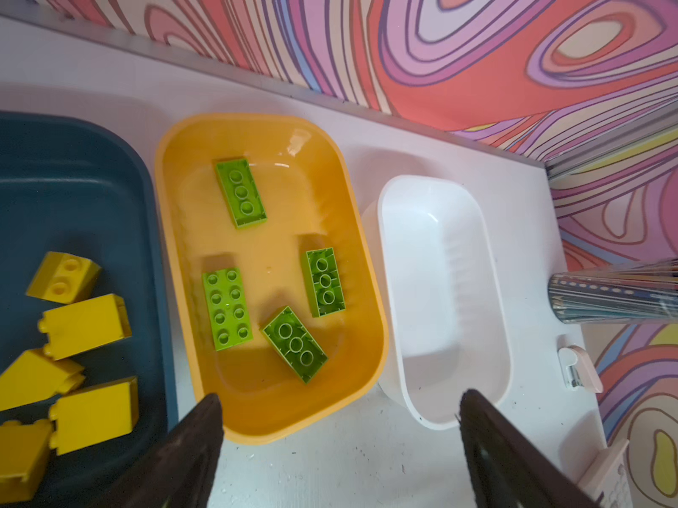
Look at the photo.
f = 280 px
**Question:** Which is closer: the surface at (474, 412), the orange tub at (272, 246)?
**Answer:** The surface at (474, 412)

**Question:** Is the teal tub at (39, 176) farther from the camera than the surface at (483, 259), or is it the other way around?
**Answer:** The surface at (483, 259)

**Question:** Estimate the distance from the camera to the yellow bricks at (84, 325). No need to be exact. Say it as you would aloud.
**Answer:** Twenty centimetres

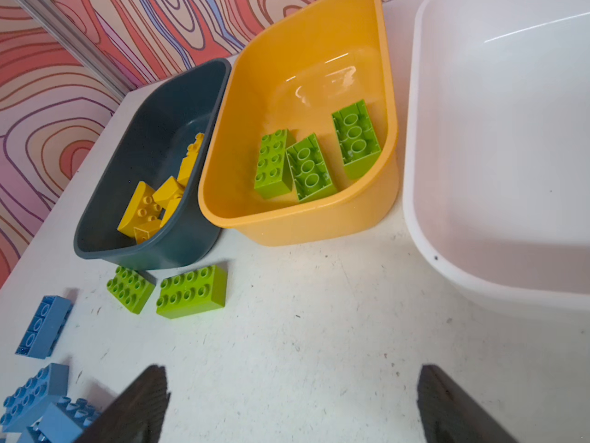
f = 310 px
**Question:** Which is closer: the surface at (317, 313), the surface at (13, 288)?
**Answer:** The surface at (317, 313)

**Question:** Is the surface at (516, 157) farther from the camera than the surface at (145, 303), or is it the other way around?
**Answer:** The surface at (145, 303)

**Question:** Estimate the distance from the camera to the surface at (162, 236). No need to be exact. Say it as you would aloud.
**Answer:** Twenty-six centimetres

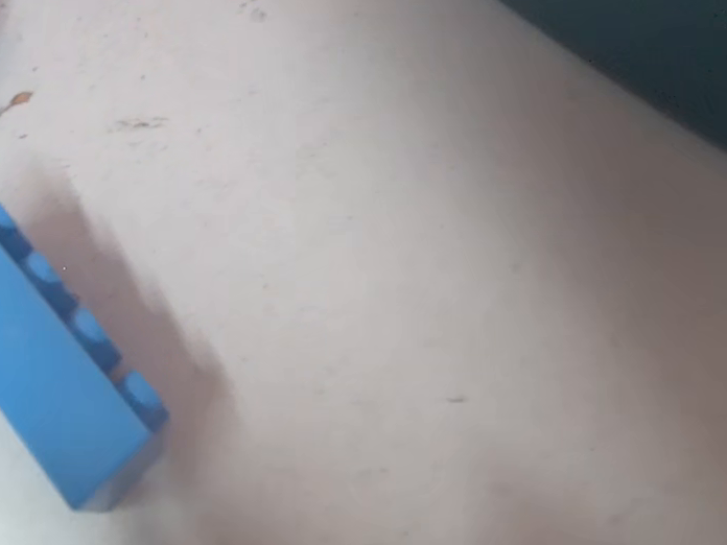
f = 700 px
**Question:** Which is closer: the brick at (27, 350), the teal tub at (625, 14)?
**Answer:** The brick

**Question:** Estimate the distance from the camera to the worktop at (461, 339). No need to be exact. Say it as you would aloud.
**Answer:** Seventeen centimetres

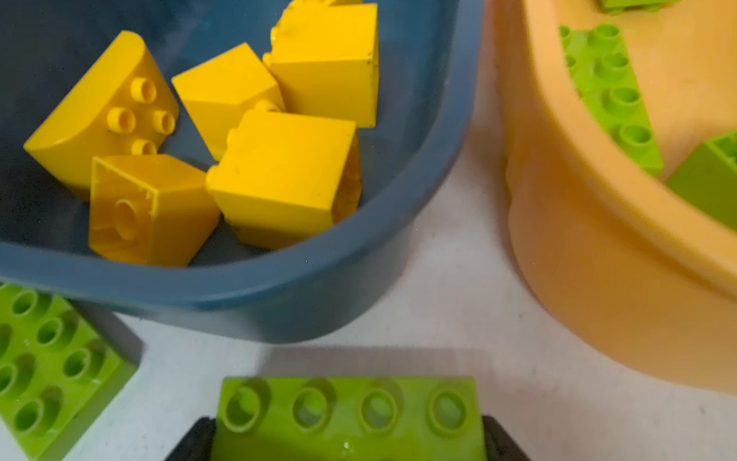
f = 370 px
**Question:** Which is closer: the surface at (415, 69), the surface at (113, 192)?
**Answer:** The surface at (113, 192)

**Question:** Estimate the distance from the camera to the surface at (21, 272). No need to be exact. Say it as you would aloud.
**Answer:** Six centimetres

